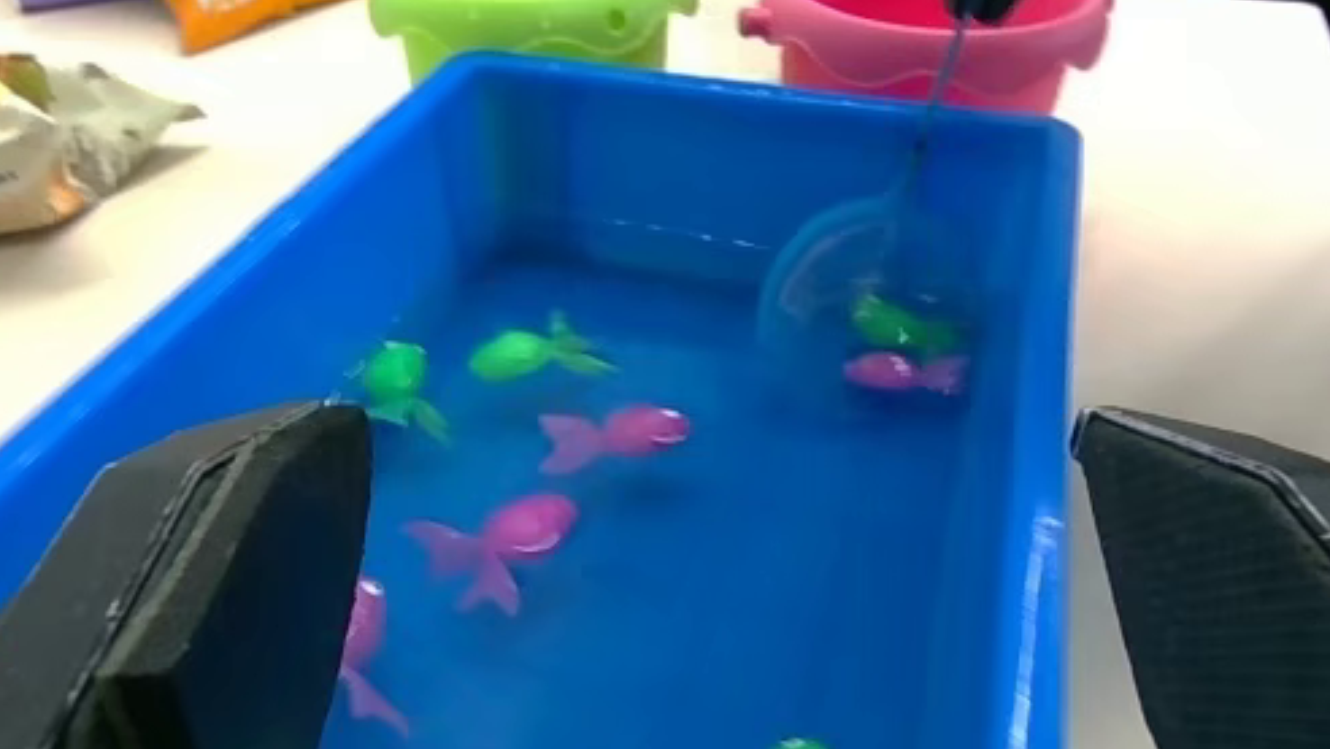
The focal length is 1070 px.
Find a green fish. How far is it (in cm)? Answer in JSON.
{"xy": [514, 352], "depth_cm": 32.0}
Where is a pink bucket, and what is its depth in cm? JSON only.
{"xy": [863, 47], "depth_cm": 33.1}
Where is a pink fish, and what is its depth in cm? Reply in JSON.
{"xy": [520, 534], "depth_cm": 26.6}
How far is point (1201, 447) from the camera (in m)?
0.080
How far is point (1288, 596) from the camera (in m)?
0.069
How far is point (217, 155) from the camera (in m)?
0.476
